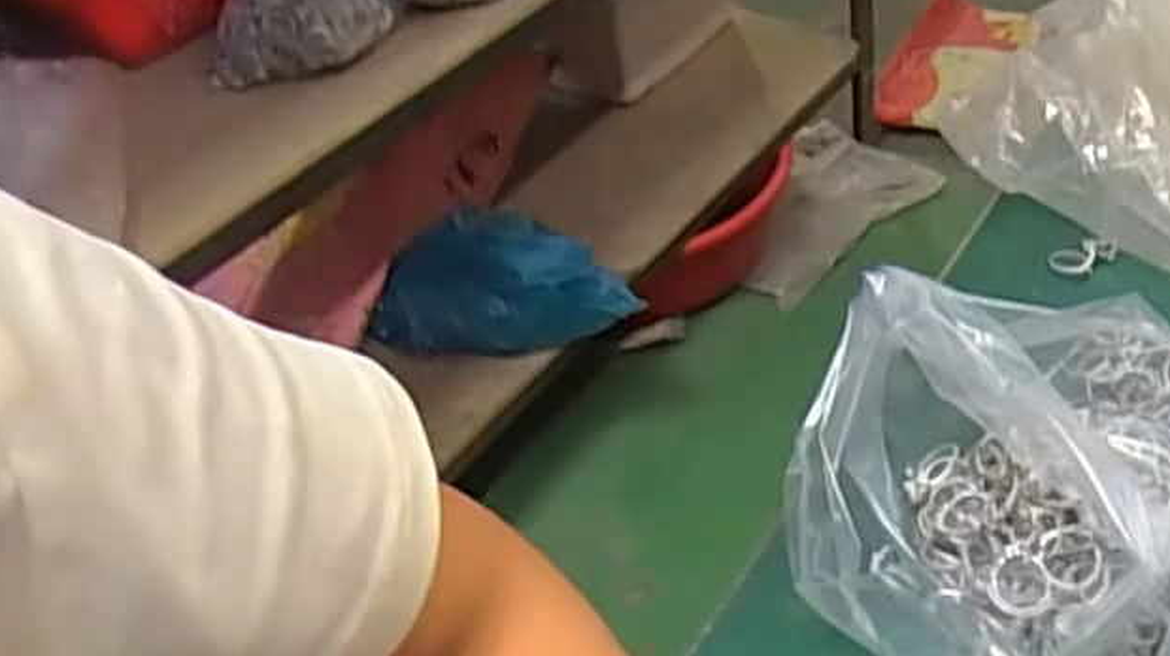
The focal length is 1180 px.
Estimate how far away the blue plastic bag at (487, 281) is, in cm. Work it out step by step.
Endpoints: (375, 301), (644, 307)
Actual size ~ 29.4 cm
Apparent size = sqrt((644 - 375)**2 + (307 - 301)**2) = 269 px
Depth = focal length * actual size / apparent size = 1180 * 29.4 / 269 = 129.0 cm
